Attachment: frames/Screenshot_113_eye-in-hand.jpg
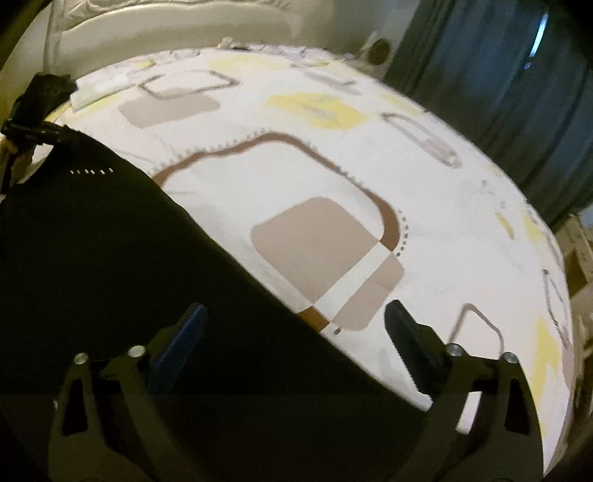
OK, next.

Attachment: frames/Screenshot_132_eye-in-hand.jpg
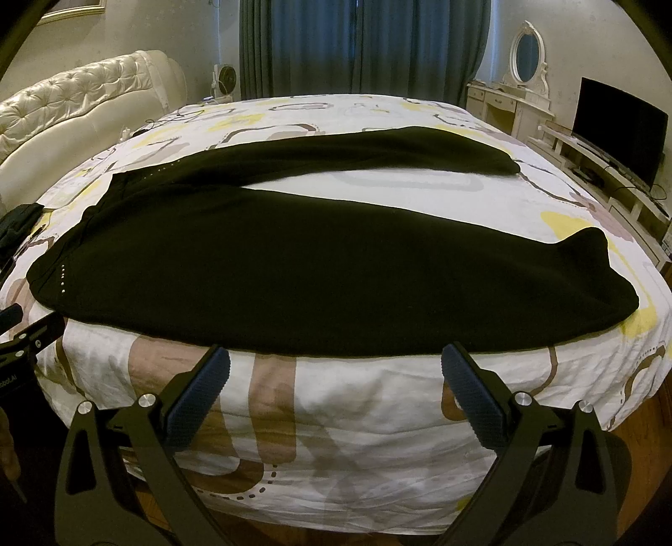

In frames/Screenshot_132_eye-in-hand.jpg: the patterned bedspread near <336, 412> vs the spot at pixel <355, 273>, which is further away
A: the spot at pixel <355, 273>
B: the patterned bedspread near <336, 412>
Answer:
A
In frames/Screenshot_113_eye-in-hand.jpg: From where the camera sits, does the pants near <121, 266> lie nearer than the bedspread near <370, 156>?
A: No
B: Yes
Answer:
B
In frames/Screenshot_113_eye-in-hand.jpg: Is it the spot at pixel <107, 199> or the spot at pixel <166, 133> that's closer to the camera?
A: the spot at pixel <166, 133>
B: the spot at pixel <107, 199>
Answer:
B
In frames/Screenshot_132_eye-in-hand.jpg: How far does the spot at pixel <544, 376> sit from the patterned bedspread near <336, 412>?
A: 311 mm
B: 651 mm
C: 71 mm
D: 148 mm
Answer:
D
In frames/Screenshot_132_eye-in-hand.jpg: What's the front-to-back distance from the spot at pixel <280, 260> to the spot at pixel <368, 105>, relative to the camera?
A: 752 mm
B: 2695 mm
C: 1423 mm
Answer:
A
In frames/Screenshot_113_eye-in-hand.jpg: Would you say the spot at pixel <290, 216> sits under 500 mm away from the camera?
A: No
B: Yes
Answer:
B
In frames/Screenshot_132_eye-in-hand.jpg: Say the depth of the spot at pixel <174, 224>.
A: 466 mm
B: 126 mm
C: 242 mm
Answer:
C
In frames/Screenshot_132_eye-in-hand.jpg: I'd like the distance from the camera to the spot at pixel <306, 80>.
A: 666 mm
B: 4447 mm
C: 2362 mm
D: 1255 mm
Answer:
C
